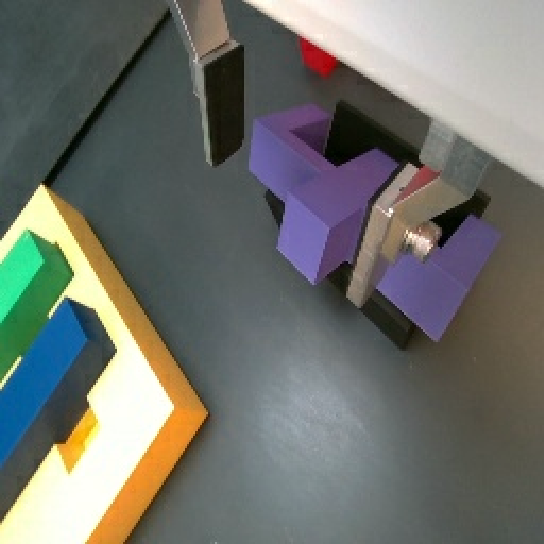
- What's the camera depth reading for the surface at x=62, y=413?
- I'd say 23.2 centimeters.
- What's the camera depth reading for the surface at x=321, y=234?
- I'd say 17.6 centimeters.
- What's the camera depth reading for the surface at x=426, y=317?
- I'd say 18.4 centimeters.
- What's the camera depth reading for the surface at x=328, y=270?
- I'd say 19.8 centimeters.
